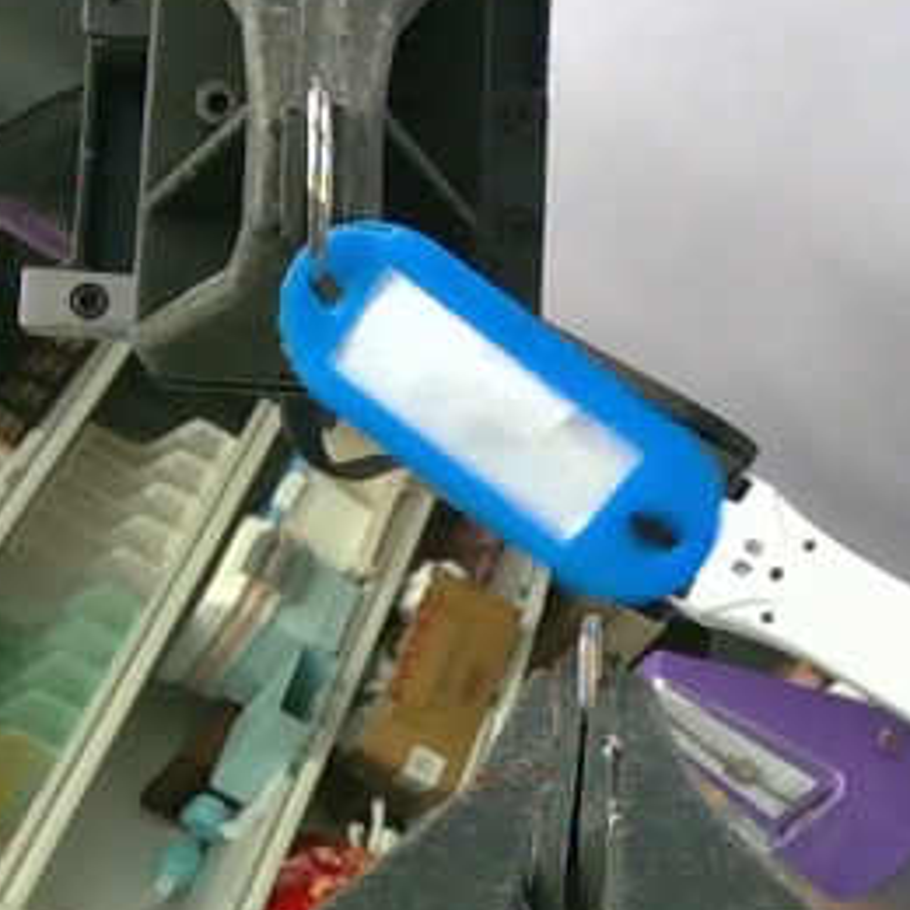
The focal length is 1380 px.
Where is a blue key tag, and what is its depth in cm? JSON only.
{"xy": [414, 351], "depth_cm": 12.8}
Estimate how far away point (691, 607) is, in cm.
57.1
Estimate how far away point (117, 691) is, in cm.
213.9
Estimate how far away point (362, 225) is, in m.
0.130
